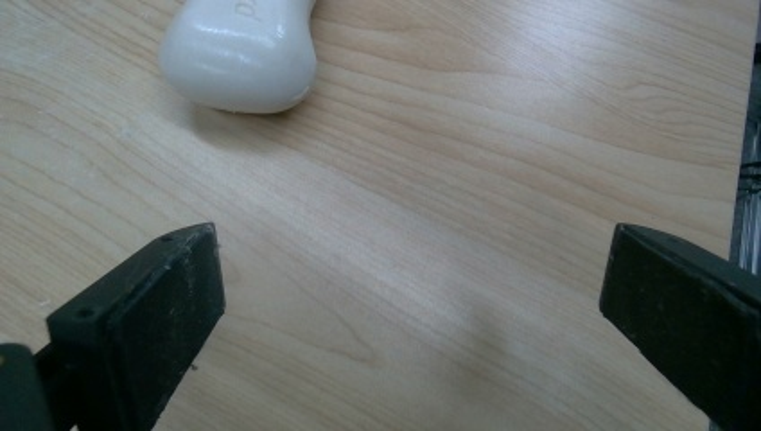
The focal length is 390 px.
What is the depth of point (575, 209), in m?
0.142
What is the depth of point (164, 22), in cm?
15.7
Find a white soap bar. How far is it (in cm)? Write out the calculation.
Location: (236, 56)
Edges: (160, 56), (314, 56)
Apparent size = 314 - 160 = 154 px
Real size ~ 4.8 cm
Depth = focal length * real size / apparent size = 390 * 4.8 / 154 = 12.2 cm
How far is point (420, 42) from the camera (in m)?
0.167
